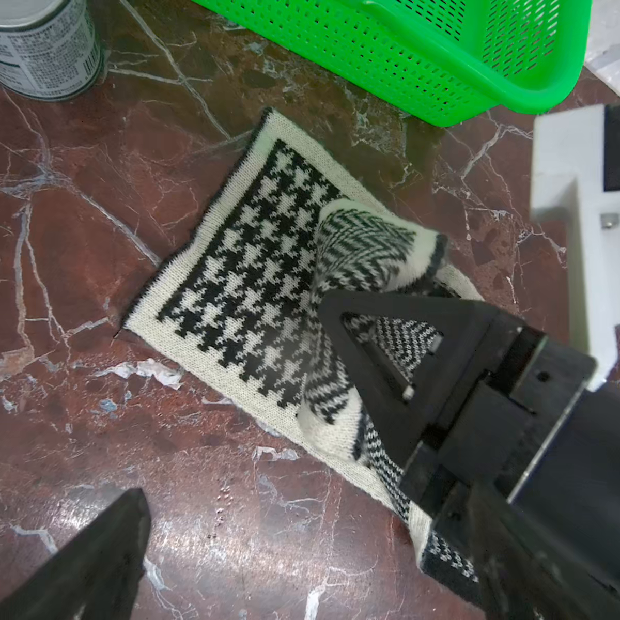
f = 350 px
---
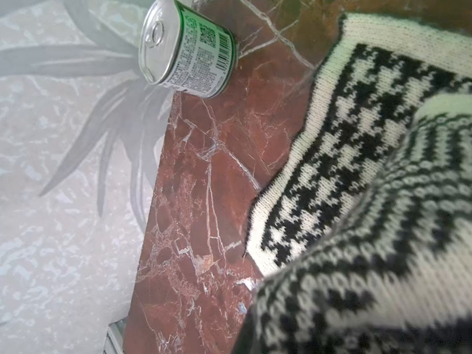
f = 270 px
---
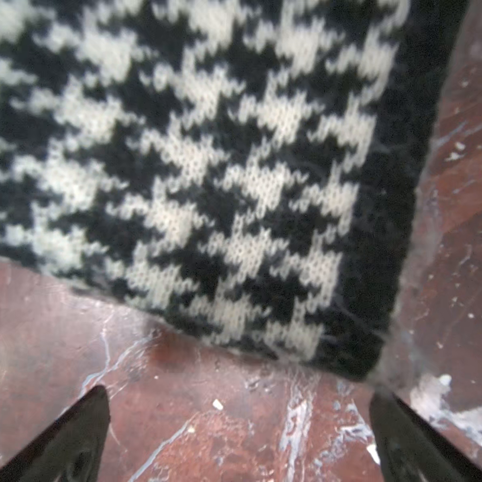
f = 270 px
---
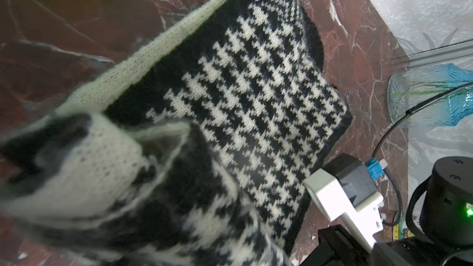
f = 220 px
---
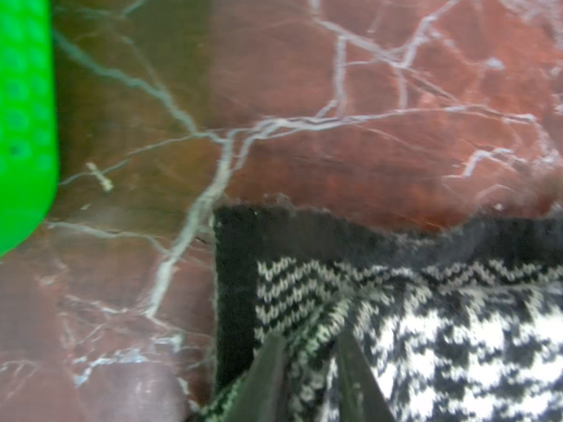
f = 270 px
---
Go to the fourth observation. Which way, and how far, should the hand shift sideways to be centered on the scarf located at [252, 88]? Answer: 0.6 cm left
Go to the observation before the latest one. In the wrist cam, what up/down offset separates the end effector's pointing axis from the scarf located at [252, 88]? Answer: 2.9 cm up
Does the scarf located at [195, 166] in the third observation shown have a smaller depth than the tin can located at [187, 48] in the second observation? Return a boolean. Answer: true
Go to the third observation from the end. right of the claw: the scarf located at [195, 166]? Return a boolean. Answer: false
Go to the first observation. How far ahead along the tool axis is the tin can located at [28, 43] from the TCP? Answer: 16.8 cm
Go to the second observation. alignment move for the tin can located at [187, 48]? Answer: 7.8 cm left; 6.6 cm up
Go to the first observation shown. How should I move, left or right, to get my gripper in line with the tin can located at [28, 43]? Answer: left
